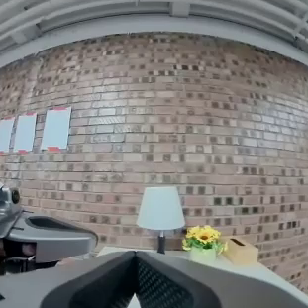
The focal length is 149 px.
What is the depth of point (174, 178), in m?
0.819
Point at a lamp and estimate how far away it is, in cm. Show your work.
Pixel: (161, 209)
Endpoints: (137, 219), (184, 219)
Apparent size = 184 - 137 = 47 px
Real size ≈ 19.8 cm
Depth = focal length × real size / apparent size = 149 × 19.8 / 47 = 62.8 cm
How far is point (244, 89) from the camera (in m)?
0.823
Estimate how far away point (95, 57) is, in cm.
94.3
